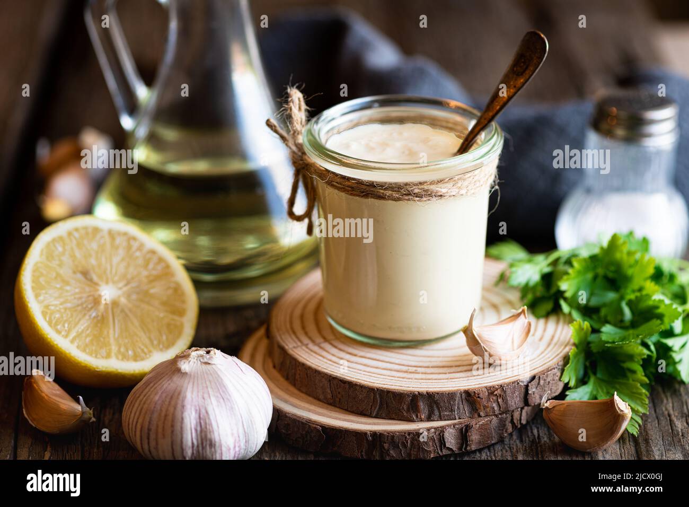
Prompt: Find the true width of the lemon half.
(a) 6.0 cm (b) 11.2 cm
Response: a

Prompt: The wood slice coaster located at (417,366), length end to end?
(a) 9.8 cm (b) 21.2 cm (c) 4.5 cm
Response: a

Prompt: how long is the glass jar located at (403,234) actually, not in the image
(a) 2.6 cm (b) 8.4 cm (c) 5.7 cm (d) 3.9 cm
Response: b

Prompt: Estimate, in the real 3D scene, the distance from the lemon half located at (104,300) to the wood slice coaster located at (417,366).
(a) 11.5 cm (b) 7.4 cm
Response: a

